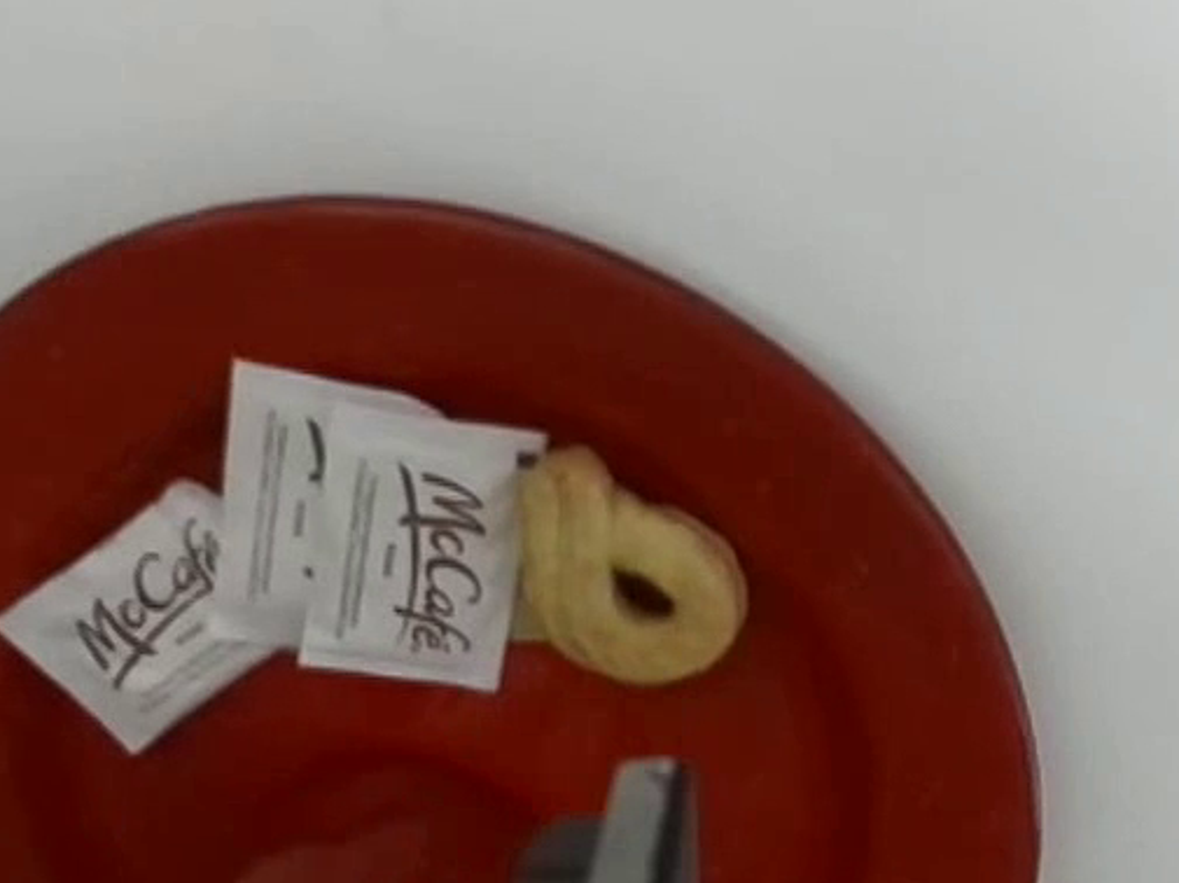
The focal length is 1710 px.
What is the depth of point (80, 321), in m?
0.345
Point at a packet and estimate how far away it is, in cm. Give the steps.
Pixel: (110, 627)
Edge pixels: (94, 546), (208, 697)
Span in the image = √((208 - 94)² + (697 - 546)²) = 189 px
True span ≈ 4.0 cm
Distance = focal length · true span / span in the image = 1710 · 4.0 / 189 = 36.2 cm
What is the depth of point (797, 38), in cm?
31.5
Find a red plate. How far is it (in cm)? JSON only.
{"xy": [307, 832], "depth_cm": 38.2}
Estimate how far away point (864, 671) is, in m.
0.357
